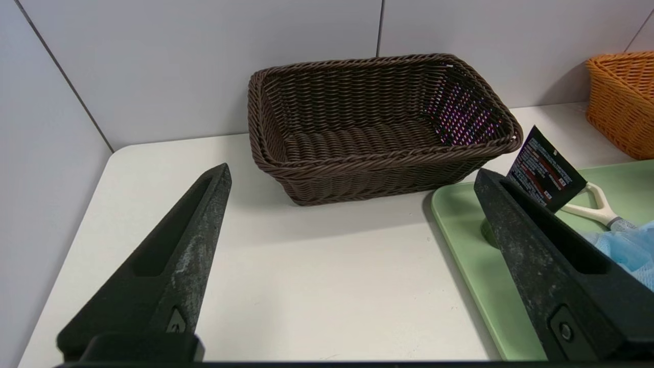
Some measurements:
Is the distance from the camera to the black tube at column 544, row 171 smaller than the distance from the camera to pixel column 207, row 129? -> Yes.
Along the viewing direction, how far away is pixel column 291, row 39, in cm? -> Pixel column 291, row 39 sits about 42.1 centimetres away.
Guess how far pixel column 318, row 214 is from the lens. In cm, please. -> It's about 40.5 centimetres away.
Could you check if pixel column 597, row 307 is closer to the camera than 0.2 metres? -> Yes.
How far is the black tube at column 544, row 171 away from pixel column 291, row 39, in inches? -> I'd say 12.8 inches.
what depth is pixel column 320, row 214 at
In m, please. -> About 0.405 metres.
